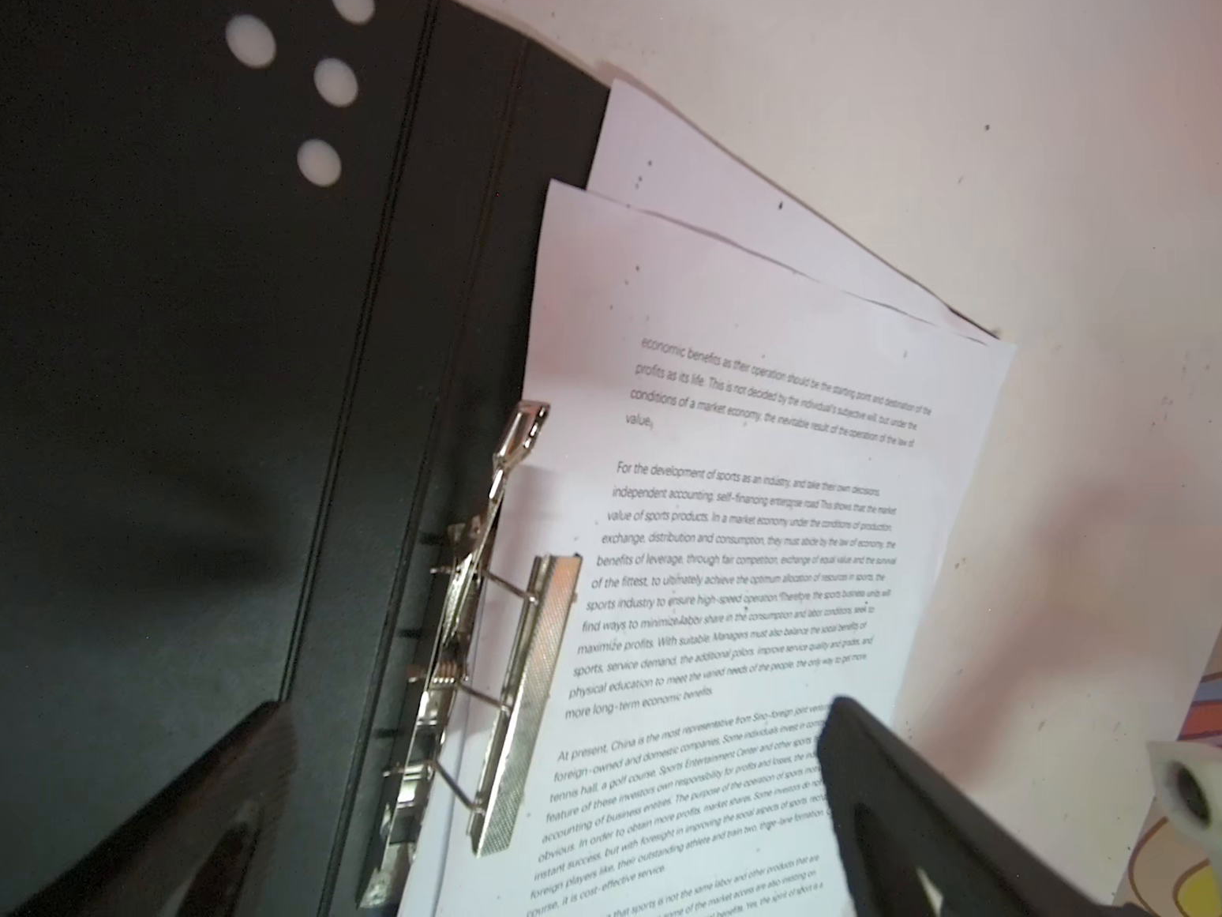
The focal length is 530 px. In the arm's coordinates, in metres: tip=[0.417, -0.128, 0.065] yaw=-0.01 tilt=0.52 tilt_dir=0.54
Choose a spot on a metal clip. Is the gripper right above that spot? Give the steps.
Metal clip: pixel (522, 692)
Spot straight below the gripper: (463, 622)
Offset right in the picture ≈ 0.007 m
Offset up in the picture ≈ -0.009 m
Picture right, in the arm's axes = (cos(yaw), sin(yaw)) = (cos(-0.01), sin(-0.01)) = (1.000, -0.010)
Picture up, in the arm's axes = (-sin(yaw), cos(yaw)) = (0.010, 1.000)
Move = offset right · picture right + offset up · picture up = 0.007 · (1.000, -0.010) + (-0.009) · (0.010, 1.000) = (0.007, -0.009) m
Target = tip + move = (0.417, -0.128) + (0.007, -0.009) = (0.424, -0.137) m
Distance to move = √(0.007² + (-0.009)²) = 0.011 m
Lined up (within 0.02 m)? 0.011 < 0.02, so yes
